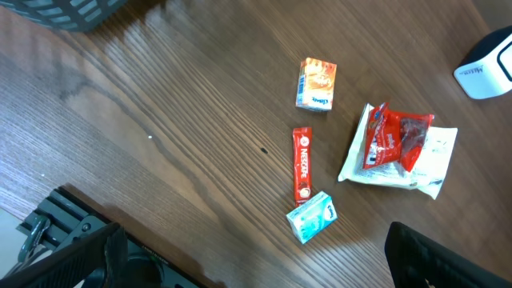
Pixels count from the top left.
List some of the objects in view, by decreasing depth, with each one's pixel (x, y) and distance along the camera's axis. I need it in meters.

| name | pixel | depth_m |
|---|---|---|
| white and black device | [486, 72] | 0.473 |
| white plastic packet | [428, 174] | 0.445 |
| red plastic wrapper | [302, 137] | 0.413 |
| light blue tissue pack | [308, 219] | 0.397 |
| red plastic wrapper | [390, 136] | 0.390 |

